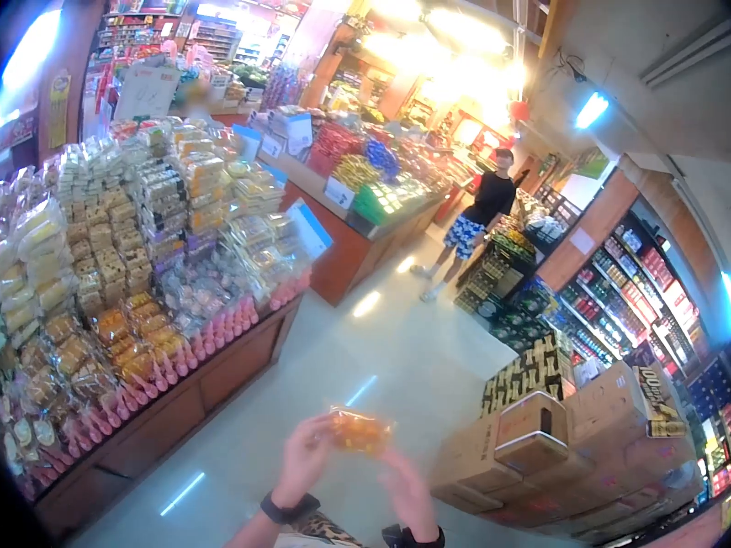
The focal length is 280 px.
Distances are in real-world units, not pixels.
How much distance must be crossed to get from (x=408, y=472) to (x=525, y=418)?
1105 millimetres

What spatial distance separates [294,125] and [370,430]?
2042mm

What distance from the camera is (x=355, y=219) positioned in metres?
1.94

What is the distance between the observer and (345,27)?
280.5cm

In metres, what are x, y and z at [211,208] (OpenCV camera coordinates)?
(-0.520, -0.215, 0.823)

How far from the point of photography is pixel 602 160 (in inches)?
95.98

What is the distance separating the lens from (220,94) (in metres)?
2.29

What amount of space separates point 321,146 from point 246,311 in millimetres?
1329

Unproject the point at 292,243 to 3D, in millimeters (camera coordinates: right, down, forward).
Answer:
(-302, -124, 1122)

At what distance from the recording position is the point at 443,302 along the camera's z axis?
2.94 metres

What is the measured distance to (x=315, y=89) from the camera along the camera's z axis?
3.43 meters

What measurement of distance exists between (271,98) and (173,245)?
3.96 meters

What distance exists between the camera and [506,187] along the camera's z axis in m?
2.30

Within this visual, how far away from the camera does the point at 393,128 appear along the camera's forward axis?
2991 millimetres

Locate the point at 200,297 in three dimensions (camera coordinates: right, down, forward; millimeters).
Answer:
(-509, 73, 755)

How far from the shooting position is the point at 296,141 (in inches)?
74.01
